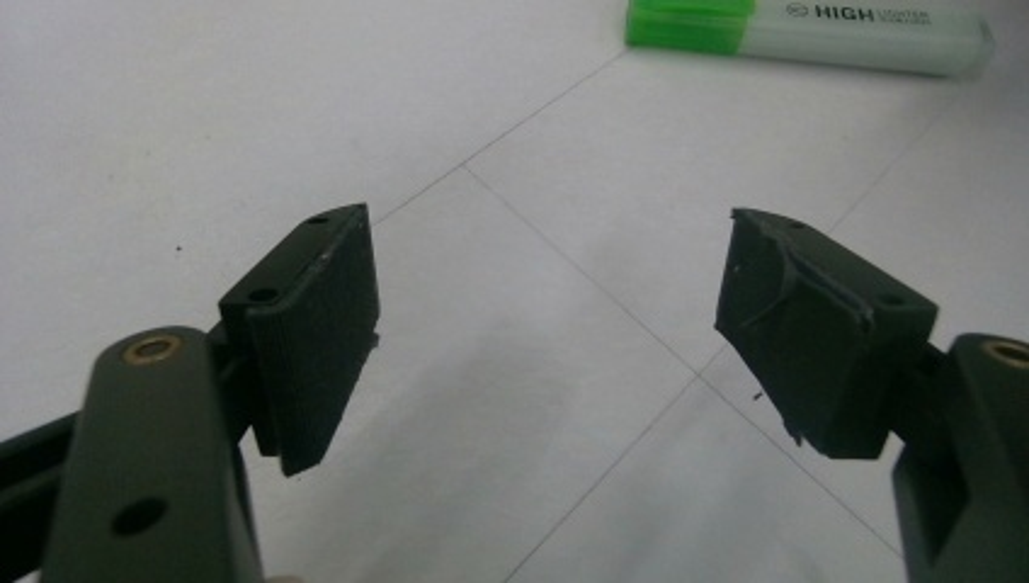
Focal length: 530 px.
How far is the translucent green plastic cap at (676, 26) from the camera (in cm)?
17.4
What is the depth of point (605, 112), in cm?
17.4
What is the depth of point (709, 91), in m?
0.179
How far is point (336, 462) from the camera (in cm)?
12.3
